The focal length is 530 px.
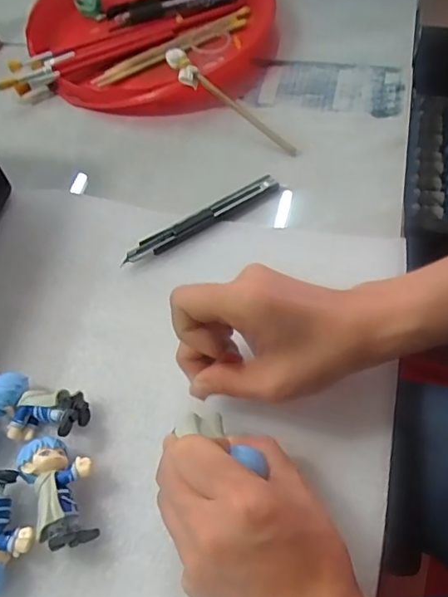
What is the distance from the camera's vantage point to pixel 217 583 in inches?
8.68

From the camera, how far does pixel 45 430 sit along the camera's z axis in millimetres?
329

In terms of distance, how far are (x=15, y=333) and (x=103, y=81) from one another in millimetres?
287

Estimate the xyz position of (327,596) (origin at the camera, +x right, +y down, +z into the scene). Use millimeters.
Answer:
(45, 128, 220)

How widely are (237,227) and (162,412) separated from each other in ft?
0.508

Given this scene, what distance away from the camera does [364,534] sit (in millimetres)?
273

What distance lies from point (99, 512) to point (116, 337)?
11.5cm

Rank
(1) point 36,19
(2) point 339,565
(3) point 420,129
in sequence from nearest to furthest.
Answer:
(2) point 339,565 < (1) point 36,19 < (3) point 420,129

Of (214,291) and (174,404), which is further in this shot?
(174,404)

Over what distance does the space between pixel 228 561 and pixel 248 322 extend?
10.9 cm

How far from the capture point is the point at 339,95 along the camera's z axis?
1.623 feet

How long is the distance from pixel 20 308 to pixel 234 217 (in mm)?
171

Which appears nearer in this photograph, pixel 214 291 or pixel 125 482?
pixel 214 291

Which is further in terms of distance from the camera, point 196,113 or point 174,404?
point 196,113

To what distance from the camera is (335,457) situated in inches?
11.94

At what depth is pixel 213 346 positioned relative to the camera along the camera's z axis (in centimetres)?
27.8

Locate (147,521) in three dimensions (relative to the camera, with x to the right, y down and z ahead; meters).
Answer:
(-0.042, 0.125, 0.292)

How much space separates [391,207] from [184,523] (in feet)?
0.940

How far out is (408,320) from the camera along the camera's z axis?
0.903ft

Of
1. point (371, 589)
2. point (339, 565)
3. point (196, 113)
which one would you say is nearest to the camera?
point (339, 565)

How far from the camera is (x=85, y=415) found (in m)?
0.325

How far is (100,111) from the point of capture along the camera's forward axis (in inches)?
20.38

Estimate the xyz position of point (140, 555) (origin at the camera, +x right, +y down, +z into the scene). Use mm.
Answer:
(-45, 139, 282)
